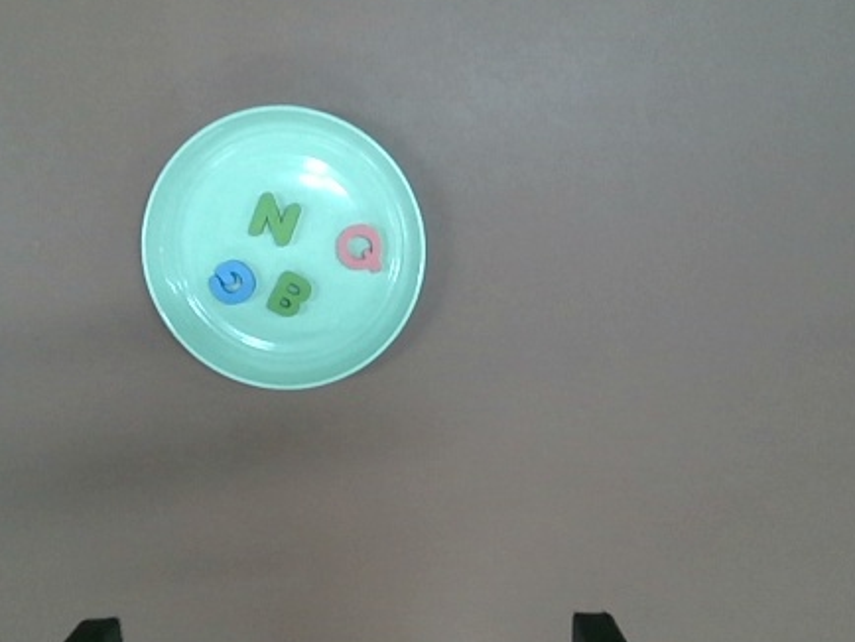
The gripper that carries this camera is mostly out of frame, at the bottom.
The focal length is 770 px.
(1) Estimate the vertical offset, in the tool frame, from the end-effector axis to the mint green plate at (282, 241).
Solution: Move the gripper 3.7in up.
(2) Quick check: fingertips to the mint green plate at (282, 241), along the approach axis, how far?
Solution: 15.8in ahead.
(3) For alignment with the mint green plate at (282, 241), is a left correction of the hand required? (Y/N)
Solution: Y.
